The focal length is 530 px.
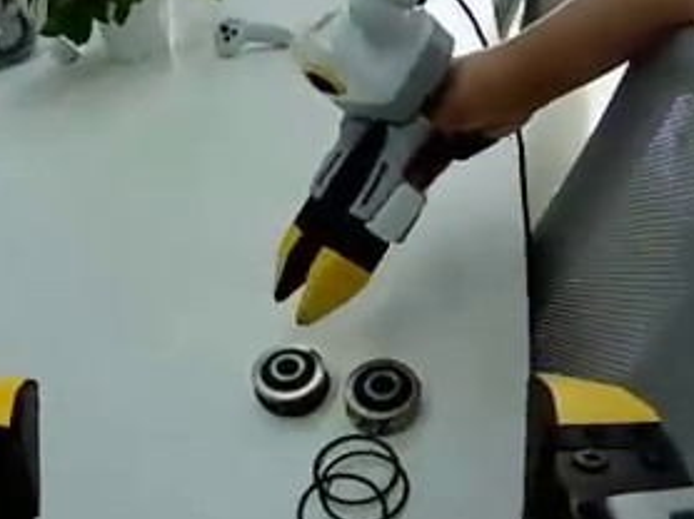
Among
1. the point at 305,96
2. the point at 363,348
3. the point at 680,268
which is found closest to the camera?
the point at 680,268

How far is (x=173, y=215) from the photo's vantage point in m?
0.46

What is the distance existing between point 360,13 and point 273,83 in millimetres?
440

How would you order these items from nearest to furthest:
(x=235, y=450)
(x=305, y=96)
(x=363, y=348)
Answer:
(x=235, y=450), (x=363, y=348), (x=305, y=96)

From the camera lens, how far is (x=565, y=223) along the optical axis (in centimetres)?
35.5

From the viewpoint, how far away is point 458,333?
0.33m

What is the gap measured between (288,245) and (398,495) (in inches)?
6.57

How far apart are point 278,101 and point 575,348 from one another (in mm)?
467

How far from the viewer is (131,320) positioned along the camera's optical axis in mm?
356

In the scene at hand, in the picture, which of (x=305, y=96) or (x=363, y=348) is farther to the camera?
(x=305, y=96)

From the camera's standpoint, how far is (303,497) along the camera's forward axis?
253mm

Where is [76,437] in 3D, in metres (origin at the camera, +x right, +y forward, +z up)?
(-0.159, 0.281, -0.118)

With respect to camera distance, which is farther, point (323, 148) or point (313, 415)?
point (323, 148)

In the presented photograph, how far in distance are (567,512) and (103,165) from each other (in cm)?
57.3

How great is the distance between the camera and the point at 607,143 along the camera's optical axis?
318 mm

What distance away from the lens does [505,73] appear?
29.0 centimetres

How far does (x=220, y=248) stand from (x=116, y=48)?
1.990 feet

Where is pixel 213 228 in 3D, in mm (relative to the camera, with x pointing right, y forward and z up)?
(-112, 435, 25)

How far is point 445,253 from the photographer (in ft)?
1.28

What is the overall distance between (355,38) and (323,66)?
0.02 m

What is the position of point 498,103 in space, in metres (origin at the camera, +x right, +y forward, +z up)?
(0.091, 0.295, 0.089)

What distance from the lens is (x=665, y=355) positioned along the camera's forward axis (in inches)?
9.26

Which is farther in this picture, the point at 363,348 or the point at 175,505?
the point at 363,348
